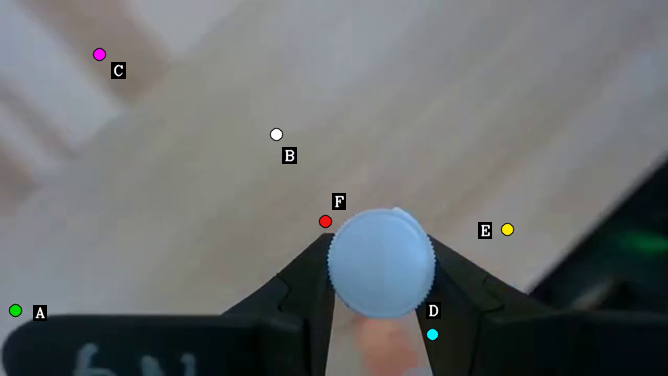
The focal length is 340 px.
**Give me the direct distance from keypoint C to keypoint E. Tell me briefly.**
My estimate is 23.4 cm.

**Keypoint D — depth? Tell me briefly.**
Its depth is about 8.7 cm.

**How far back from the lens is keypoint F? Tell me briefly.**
Looks like 16.0 cm.

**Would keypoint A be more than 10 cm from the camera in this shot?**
Yes.

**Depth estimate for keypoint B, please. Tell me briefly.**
Somewhere near 15.4 cm.

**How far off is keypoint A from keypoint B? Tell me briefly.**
About 13.6 cm apart.

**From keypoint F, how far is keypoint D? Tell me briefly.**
About 8.2 cm, straight-line.

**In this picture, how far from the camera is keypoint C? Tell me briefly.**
Around 18.2 cm.

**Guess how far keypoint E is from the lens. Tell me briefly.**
Depth: 17.1 cm.

